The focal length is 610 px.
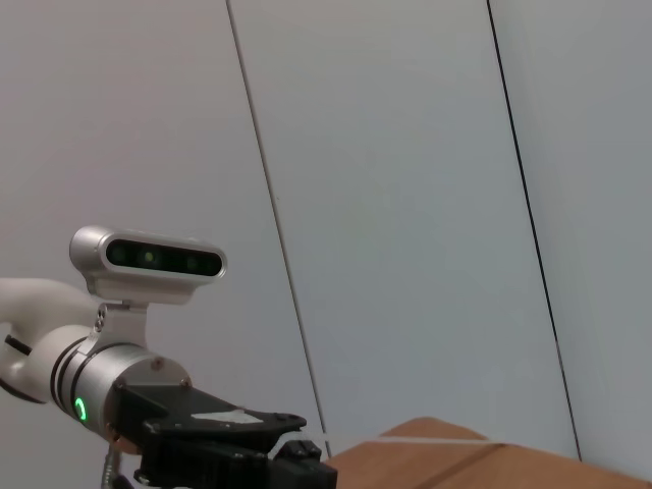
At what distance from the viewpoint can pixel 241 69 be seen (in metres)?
0.732

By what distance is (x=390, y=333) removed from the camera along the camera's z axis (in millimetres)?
828

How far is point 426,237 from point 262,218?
23.8 cm

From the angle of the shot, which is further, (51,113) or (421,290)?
(421,290)

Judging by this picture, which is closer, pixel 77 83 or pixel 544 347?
pixel 77 83

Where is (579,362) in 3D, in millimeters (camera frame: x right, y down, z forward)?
(366, 173, 925)

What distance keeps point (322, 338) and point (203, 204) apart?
0.227 m

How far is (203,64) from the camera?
2.336 ft

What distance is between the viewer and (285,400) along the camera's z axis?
76.5cm

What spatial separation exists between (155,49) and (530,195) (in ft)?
1.846

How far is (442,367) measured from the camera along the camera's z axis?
86.3 centimetres

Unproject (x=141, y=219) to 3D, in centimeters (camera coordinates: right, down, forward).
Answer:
(-21.2, -2.9, 68.5)

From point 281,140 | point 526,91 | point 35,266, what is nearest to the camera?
point 35,266

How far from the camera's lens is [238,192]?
0.733 metres

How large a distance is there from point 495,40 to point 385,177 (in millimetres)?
277

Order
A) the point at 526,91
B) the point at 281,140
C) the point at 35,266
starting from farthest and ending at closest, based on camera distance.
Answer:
1. the point at 526,91
2. the point at 281,140
3. the point at 35,266

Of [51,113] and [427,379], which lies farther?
[427,379]

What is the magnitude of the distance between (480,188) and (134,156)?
475 mm

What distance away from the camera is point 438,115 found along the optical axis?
0.854 m

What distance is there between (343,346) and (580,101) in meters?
0.451

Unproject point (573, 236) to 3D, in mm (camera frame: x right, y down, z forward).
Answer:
(341, -13, 882)

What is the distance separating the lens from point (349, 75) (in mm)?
795

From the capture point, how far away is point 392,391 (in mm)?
829
